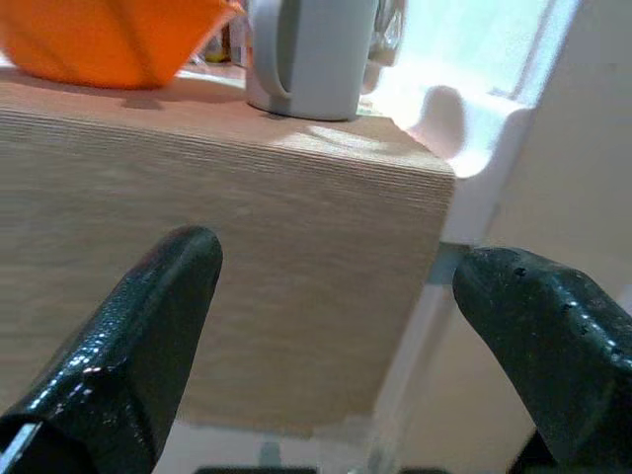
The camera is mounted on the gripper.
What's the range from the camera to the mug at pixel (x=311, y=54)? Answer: around 21.9 centimetres
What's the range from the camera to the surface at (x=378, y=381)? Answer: around 23.4 centimetres
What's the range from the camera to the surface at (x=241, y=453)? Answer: around 27.3 centimetres
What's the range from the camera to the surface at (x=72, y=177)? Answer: around 17.0 centimetres
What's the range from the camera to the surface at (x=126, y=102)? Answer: around 20.2 centimetres
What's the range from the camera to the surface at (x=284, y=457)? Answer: around 27.5 centimetres
